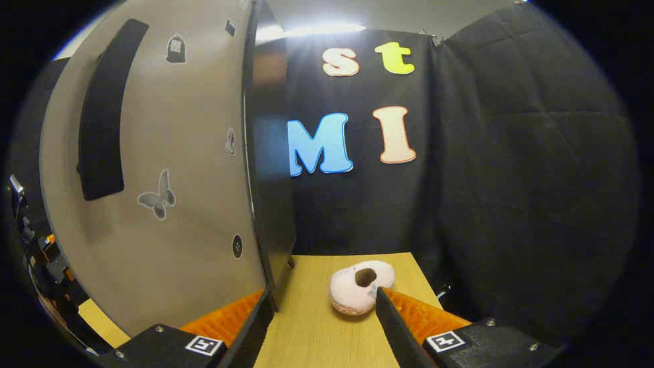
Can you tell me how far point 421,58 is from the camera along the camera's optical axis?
894 mm

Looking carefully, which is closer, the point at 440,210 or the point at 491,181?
the point at 491,181

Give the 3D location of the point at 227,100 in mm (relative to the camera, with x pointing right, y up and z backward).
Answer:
(-159, 156, -293)

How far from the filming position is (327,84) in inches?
37.92

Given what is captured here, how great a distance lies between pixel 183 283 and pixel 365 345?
394mm

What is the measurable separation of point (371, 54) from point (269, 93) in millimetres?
816

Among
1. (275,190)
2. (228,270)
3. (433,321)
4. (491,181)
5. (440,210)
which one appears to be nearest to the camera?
(433,321)

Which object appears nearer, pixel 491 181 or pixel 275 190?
pixel 275 190

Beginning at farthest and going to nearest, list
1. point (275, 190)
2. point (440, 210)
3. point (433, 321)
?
1. point (440, 210)
2. point (275, 190)
3. point (433, 321)

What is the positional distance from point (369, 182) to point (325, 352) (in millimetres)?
746

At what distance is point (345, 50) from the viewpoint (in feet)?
3.17

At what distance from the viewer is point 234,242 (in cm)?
29.8

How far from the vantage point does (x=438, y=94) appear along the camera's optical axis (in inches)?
33.98

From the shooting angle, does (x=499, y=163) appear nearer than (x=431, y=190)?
Yes

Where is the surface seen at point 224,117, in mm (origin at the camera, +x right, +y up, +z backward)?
(-157, 118, -287)

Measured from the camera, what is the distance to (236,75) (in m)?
0.32

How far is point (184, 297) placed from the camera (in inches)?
5.75

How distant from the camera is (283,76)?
63.5 centimetres

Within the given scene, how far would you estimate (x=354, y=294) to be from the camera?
420 millimetres

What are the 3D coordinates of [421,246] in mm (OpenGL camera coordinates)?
(442, -318, -873)

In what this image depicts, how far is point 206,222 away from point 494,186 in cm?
85.7

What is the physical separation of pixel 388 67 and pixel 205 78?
39.60 inches

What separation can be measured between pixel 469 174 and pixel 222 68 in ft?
2.89
